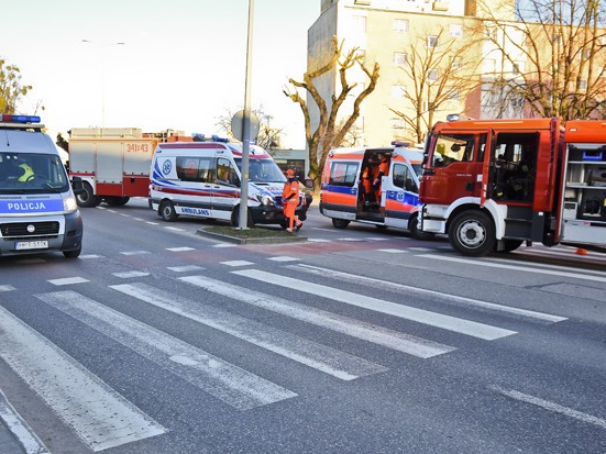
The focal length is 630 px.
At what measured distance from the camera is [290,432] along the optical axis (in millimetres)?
4394

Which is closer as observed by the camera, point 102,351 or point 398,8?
point 102,351

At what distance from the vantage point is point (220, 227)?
705 inches

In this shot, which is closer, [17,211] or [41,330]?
[41,330]

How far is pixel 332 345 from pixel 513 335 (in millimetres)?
2124

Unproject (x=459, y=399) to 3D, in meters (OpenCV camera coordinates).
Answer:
(1.26, 1.40, 5.05)

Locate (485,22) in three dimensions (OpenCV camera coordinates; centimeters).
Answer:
(876, -981, 3042)

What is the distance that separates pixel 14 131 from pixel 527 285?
10050 mm

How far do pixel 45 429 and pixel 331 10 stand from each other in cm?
5912

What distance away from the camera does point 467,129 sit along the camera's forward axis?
14.4 meters

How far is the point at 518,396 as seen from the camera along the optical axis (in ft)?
16.9

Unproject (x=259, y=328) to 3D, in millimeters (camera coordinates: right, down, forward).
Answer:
(-505, 1165, 7199)

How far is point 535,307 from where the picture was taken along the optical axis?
340 inches

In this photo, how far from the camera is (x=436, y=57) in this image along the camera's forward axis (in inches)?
2132

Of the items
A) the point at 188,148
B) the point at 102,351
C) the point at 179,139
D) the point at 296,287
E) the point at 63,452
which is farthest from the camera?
the point at 179,139

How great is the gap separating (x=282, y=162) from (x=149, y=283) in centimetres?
6147

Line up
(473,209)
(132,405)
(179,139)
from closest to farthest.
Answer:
(132,405) → (473,209) → (179,139)

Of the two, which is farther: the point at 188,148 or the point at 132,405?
the point at 188,148

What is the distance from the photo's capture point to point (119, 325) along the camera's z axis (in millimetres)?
7284

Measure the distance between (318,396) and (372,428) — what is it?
28.4 inches

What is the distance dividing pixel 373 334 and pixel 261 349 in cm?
135

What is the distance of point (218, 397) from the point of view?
16.6 ft

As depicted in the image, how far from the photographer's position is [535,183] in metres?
13.2
